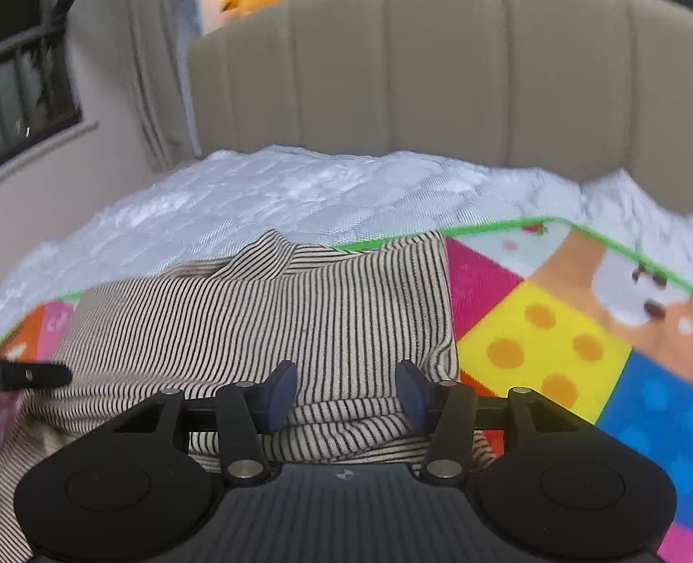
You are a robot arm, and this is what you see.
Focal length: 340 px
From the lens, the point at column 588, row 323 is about 0.183 m away.
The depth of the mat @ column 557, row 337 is 0.181 m.
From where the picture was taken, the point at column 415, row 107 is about 0.461 m away.
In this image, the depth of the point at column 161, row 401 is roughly 0.080 m.
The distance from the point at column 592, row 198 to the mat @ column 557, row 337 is 0.264 m.
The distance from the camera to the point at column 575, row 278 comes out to 0.218 m.
